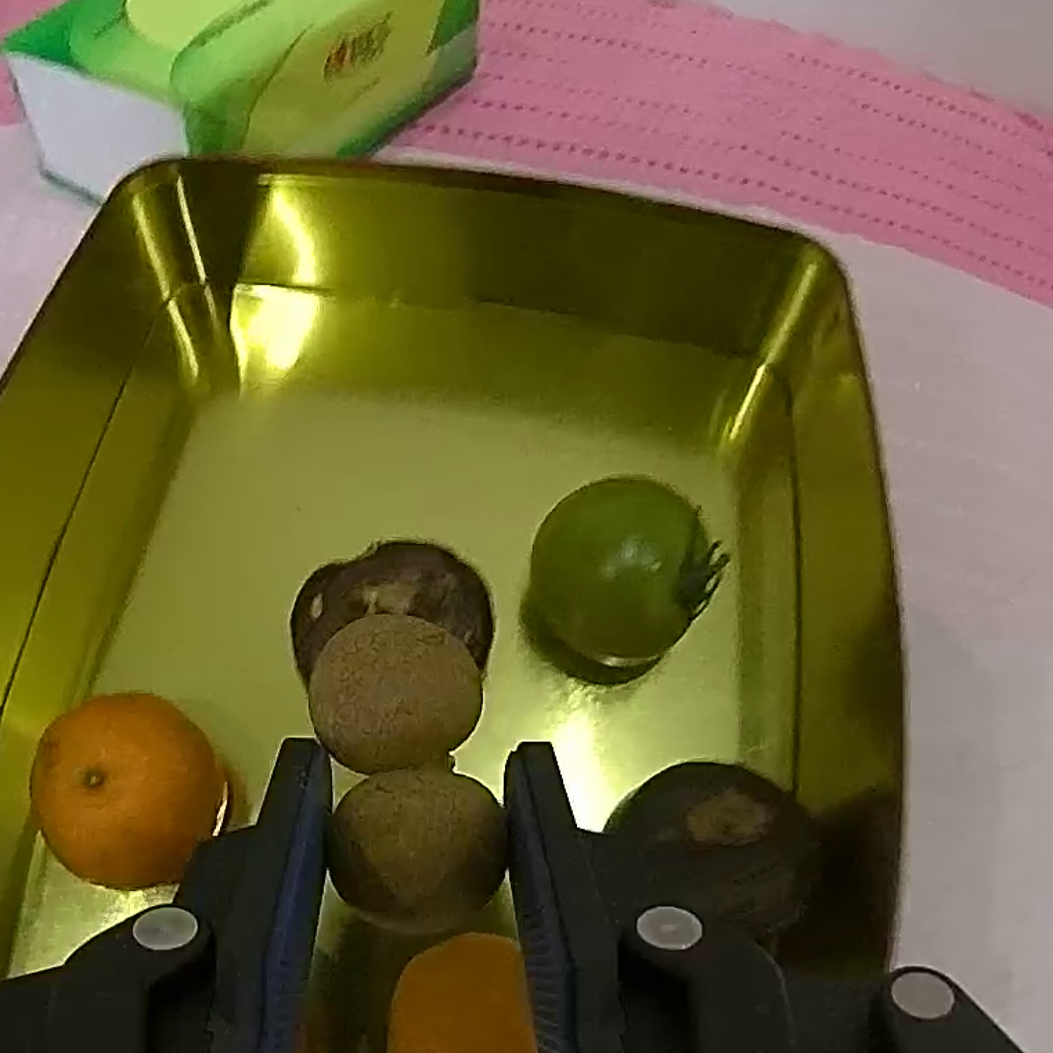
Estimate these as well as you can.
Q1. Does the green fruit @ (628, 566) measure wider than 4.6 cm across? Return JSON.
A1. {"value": false}

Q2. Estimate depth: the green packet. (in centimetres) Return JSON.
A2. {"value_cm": 20.2}

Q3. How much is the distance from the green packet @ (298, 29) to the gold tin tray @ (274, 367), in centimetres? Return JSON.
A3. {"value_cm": 9.7}

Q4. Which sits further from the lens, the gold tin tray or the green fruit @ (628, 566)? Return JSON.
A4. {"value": "gold tin tray"}

